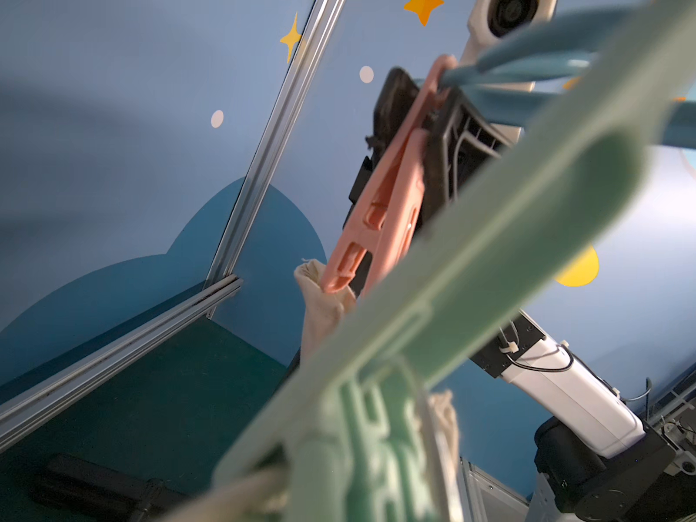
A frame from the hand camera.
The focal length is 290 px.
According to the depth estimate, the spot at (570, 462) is 271mm from the camera.
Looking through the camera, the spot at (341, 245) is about 102mm away.
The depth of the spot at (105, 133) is 303mm.
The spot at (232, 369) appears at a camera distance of 597mm.
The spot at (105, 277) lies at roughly 404mm from the camera.
